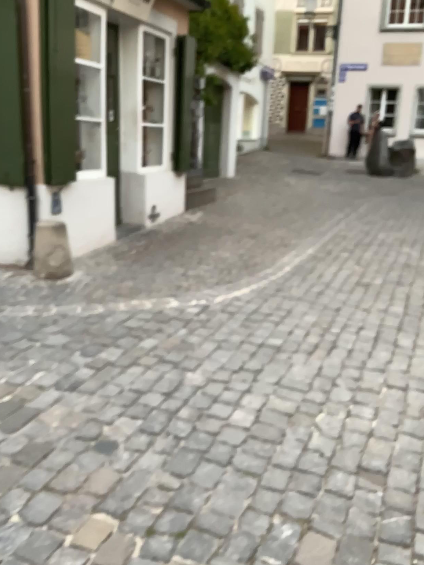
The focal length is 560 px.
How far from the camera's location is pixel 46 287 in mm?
4552

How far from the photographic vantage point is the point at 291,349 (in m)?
3.63

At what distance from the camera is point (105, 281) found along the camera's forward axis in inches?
187

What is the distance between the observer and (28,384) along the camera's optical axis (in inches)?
119

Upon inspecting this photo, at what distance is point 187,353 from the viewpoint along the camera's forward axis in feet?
11.4

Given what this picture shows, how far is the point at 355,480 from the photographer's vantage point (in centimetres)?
236

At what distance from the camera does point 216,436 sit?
2.61 meters

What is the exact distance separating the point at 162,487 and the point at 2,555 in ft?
2.11

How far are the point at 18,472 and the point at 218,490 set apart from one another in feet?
2.77

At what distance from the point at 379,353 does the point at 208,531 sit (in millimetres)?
1979

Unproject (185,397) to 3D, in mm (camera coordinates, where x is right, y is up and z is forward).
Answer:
(-141, -616, 2952)

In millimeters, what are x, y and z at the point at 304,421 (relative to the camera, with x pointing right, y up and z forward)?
(463, -696, 2778)

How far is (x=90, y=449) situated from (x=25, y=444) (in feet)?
0.97

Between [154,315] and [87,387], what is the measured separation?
3.69ft

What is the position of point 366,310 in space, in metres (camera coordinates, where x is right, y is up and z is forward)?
(1.24, -0.22, 4.46)

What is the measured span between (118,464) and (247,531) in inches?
25.6

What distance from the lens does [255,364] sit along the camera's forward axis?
3.38 metres

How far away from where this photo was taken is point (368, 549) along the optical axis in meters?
1.99
